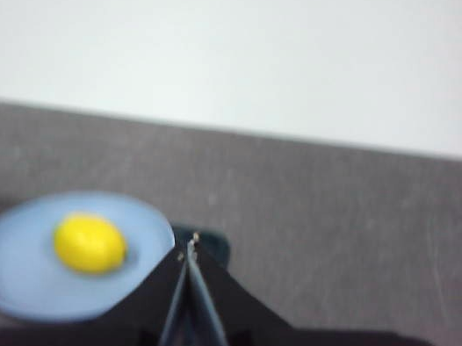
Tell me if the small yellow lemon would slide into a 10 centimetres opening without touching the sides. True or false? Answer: true
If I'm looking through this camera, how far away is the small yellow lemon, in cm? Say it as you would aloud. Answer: thirty-seven centimetres
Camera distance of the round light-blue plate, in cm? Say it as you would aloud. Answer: thirty-nine centimetres
